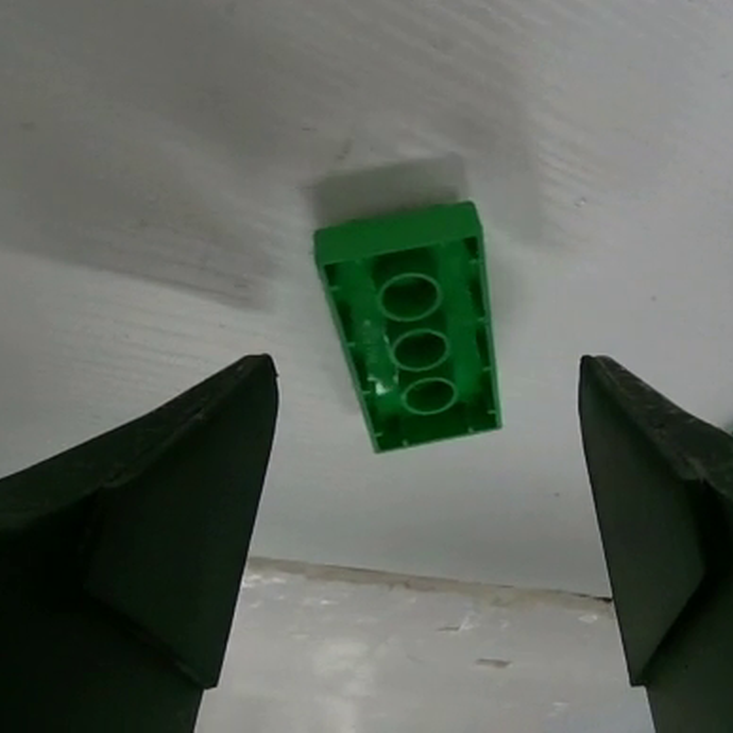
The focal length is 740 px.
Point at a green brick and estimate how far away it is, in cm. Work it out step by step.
Position in the image: (401, 274)
Endpoints: (342, 341), (490, 314)
Size in pixels = √((490 - 342)² + (341 - 314)²) = 150 px
Actual size ≈ 3.1 cm
Depth = focal length · actual size / size in pixels = 740 · 3.1 / 150 = 15.3 cm
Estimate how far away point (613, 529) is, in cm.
12.1
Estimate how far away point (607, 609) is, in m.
0.298
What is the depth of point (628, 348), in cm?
18.8
